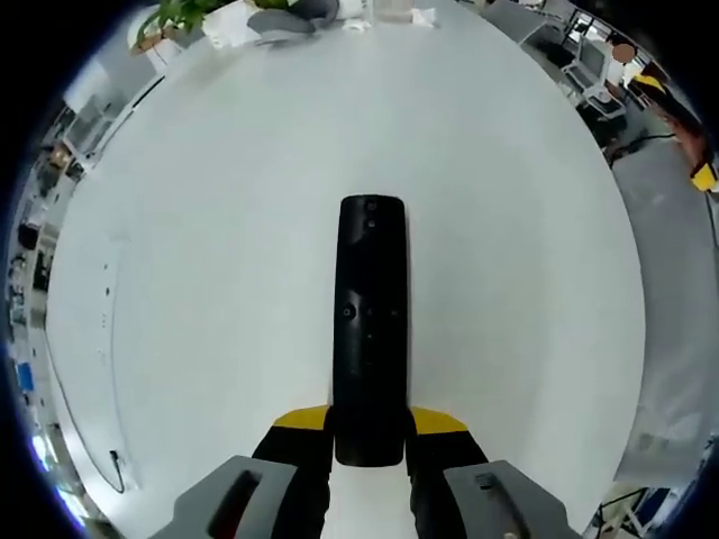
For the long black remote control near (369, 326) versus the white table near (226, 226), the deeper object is the white table.
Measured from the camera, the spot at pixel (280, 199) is 0.141 meters away.
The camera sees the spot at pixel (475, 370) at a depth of 0.125 meters.
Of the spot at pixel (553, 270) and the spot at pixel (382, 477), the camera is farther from the spot at pixel (553, 270).
